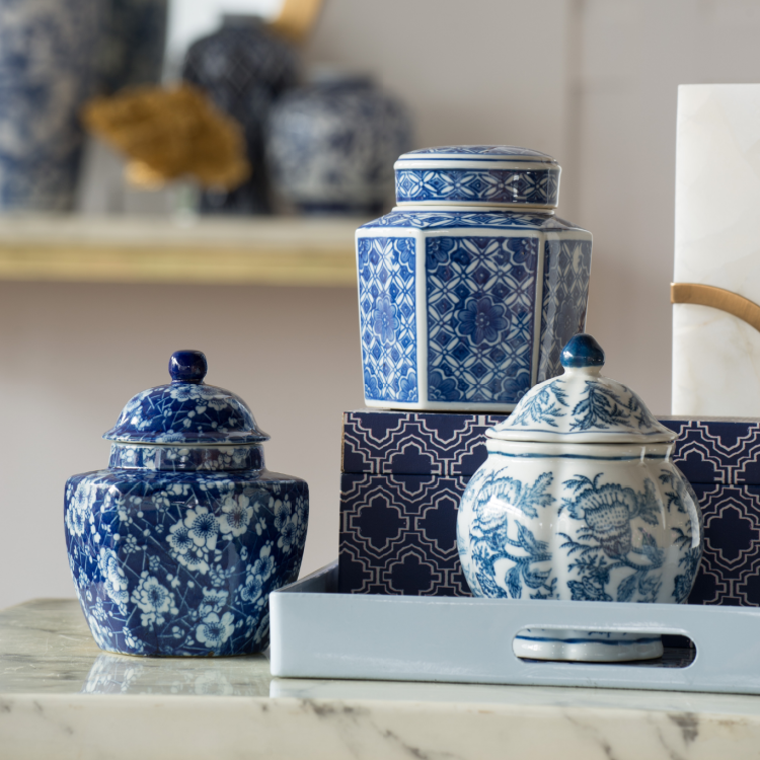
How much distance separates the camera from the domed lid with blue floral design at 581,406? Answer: About 98.3 cm
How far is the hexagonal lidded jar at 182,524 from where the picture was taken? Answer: About 102.7 cm
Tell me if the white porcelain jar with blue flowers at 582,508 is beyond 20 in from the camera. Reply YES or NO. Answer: YES
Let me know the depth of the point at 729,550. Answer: About 107.7 cm
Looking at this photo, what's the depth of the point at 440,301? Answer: About 109.8 cm
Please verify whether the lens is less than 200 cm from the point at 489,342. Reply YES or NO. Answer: YES
